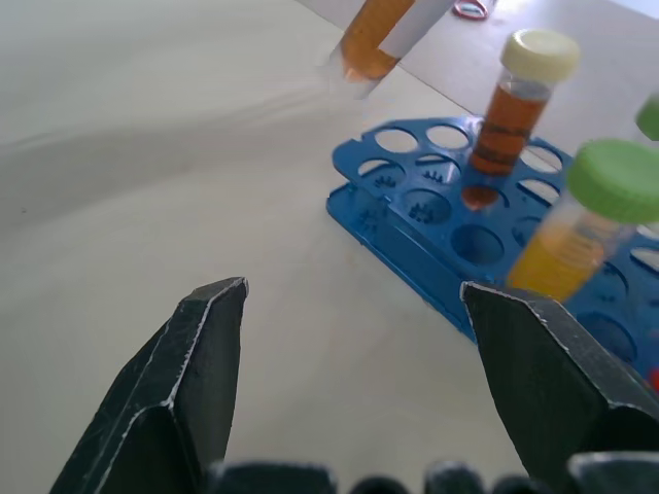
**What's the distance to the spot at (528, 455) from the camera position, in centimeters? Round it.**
Around 7 centimeters

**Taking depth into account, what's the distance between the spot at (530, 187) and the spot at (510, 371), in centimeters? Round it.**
Around 20 centimeters

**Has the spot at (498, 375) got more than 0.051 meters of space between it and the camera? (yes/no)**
Yes

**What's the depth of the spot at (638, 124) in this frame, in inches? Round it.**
Around 7 inches

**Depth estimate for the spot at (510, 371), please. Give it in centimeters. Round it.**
Around 8 centimeters

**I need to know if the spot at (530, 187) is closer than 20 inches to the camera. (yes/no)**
Yes

